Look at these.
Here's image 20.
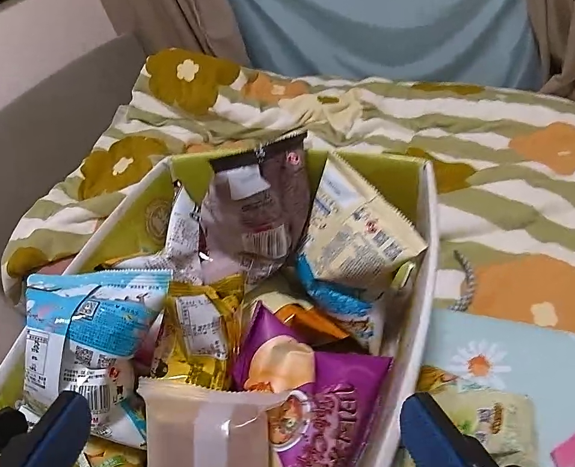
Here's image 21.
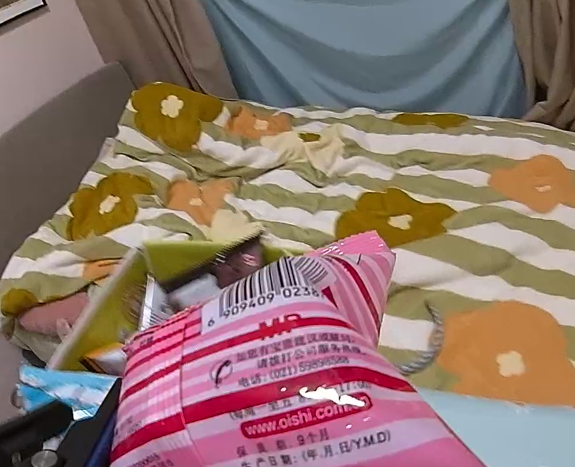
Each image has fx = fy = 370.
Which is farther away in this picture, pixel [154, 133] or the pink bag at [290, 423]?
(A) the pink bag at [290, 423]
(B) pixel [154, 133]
B
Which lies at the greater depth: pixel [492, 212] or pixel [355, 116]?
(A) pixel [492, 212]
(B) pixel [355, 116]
B
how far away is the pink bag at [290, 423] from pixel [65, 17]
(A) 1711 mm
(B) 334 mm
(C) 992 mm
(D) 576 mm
A
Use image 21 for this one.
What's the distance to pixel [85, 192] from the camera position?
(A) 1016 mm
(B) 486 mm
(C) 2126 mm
A
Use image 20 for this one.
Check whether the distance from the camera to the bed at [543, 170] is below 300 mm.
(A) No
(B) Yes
A
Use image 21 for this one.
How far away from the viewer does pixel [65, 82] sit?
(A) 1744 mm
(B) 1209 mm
B
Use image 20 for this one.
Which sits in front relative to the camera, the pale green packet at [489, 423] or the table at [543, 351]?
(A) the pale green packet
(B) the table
A
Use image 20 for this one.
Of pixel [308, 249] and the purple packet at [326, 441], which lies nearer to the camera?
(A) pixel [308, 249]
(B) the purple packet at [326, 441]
B
